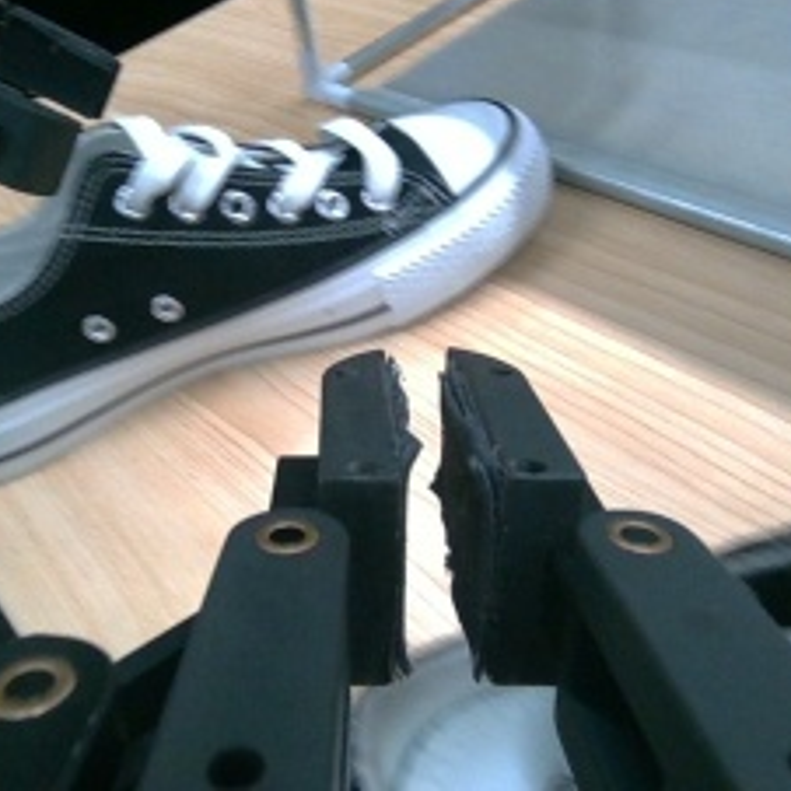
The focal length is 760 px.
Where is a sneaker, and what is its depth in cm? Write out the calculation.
Pixel: (211, 257)
Edges: (133, 121), (227, 366)
Span in the image = sqrt((227 - 133)**2 + (366 - 121)**2) = 262 px
Physical span ~ 8.6 cm
Depth = focal length * physical span / span in the image = 760 * 8.6 / 262 = 24.9 cm
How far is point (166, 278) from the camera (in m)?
0.236
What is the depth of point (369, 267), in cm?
25.1
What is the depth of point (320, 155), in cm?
25.3
